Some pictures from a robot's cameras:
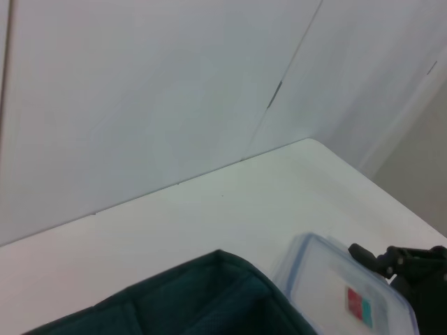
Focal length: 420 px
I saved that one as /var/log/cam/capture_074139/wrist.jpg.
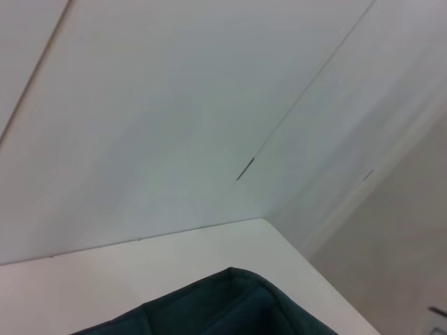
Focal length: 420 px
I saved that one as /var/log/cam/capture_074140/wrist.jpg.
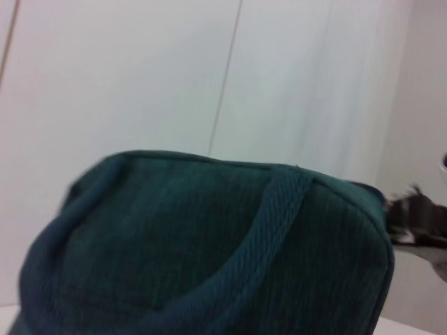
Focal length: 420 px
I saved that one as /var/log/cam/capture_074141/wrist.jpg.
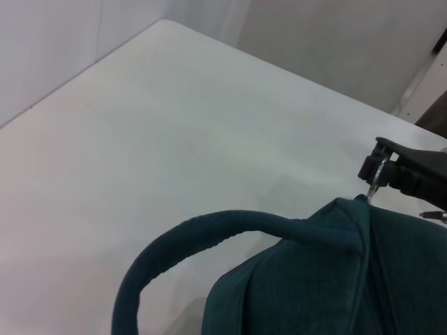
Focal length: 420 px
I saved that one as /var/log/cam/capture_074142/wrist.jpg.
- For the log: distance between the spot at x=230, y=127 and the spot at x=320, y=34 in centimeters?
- 110.8 centimetres.
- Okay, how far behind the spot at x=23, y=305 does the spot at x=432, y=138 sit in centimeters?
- 43.2 centimetres.
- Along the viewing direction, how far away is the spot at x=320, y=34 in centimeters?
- 156.1 centimetres.
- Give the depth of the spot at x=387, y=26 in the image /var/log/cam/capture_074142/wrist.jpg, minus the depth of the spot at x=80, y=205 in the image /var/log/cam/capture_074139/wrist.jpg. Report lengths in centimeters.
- 102.8 centimetres.
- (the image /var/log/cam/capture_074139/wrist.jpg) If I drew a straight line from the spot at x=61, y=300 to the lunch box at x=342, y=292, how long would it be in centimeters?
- 33.9 centimetres.
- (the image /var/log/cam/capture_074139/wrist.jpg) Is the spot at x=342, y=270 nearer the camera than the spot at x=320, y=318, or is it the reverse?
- The spot at x=320, y=318.
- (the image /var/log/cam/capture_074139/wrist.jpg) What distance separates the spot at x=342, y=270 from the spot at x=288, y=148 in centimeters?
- 26.6 centimetres.
